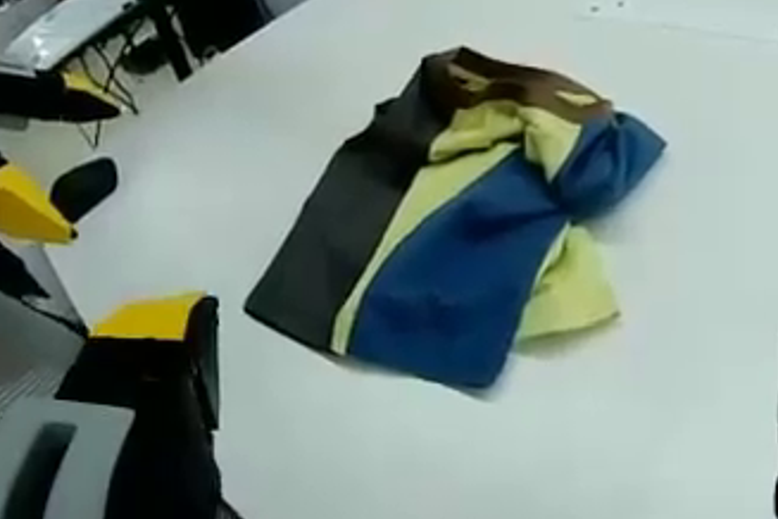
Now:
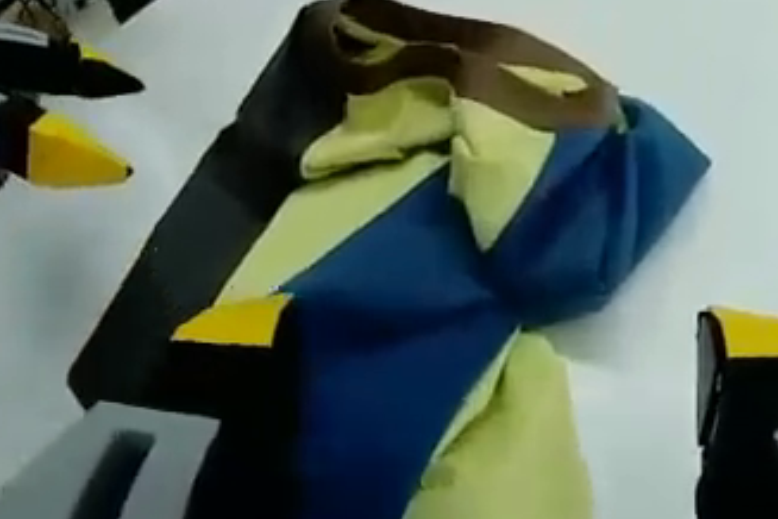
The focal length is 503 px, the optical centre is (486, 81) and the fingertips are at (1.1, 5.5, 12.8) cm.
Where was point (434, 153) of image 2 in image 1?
[509, 142]
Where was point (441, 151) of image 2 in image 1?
[513, 140]
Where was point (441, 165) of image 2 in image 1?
[516, 147]
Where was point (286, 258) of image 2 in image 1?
[425, 205]
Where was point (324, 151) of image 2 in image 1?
[445, 142]
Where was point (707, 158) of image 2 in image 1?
[665, 141]
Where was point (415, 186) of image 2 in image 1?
[501, 159]
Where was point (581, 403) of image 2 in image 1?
[605, 257]
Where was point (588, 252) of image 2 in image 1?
[601, 181]
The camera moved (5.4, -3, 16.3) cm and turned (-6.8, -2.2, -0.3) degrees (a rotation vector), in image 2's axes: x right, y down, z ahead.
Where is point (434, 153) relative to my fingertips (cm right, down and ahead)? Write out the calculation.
In image 1: (509, 142)
Lens distortion: small
Without the rotation = (509, 142) rotated by (6.8, 2.2, 0.3) degrees = (528, 82)
Parallax in x = 528 - 434 = 94 px
Pixels from centre = 528 - 486 = 42 px
Depth = (focal length · move right - pixels from centre · move ahead) / parallax = (503 · 5.4 - 42 · 16.3) / 94 = (2716.2 - 684.6) / 94 = 2031.6 / 94 = 21.6 cm
Right of the camera = (x - centre x) · depth / focal length = (434 - 486) · 21.6 / 503 = -2.2 cm
Down from the camera = (y - centre y) · depth / focal length = (153 - 81) · 21.6 / 503 = 3.1 cm
Offset = (right, down, depth) - fingertips = (-2.2, 3.1, 21.6) - (1.1, 5.5, 12.8) = (-3.3, -2.4, 8.8) cm
Between the fingers? no
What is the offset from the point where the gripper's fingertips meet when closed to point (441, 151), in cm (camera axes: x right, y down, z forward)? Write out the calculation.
In image 1: (513, 140)
Lens distortion: small
Without the rotation = (513, 140) rotated by (6.8, 2.2, 0.3) degrees = (532, 80)
Parallax in x = 532 - 441 = 91 px
Pixels from centre = 532 - 486 = 46 px
Depth = (focal length · move right - pixels from centre · move ahead) / parallax = (503 · 5.4 - 46 · 16.3) / 91 = (2716.2 - 749.8) / 91 = 1966.4 / 91 = 21.6 cm
Right of the camera = (x - centre x) · depth / focal length = (441 - 486) · 21.6 / 503 = -1.9 cm
Down from the camera = (y - centre y) · depth / focal length = (151 - 81) · 21.6 / 503 = 3.0 cm
Offset = (right, down, depth) - fingertips = (-1.9, 3.0, 21.6) - (1.1, 5.5, 12.8) = (-3.0, -2.5, 8.8) cm
Between the fingers? no
